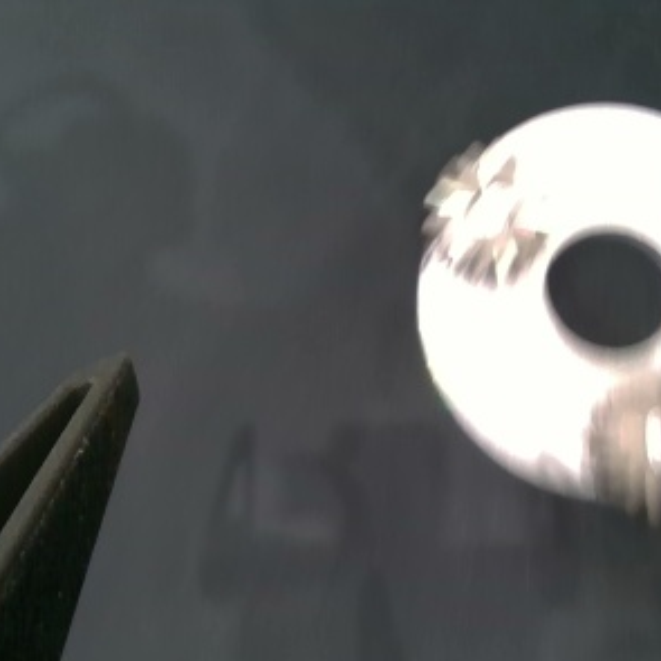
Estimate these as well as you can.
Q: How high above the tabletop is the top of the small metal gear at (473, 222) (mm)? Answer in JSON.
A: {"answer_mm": 34}
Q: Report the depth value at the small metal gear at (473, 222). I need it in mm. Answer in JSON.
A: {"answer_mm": 238}
